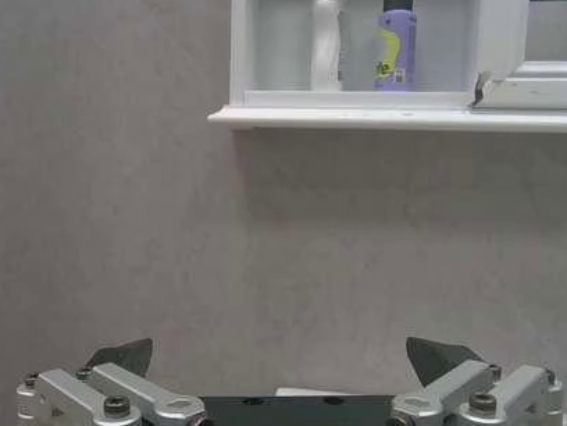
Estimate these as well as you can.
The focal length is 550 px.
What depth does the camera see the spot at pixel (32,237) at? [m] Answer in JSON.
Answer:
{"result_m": 0.803}
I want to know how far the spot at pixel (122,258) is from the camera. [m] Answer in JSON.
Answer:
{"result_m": 0.787}
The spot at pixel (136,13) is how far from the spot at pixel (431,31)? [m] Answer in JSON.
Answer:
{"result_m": 0.397}
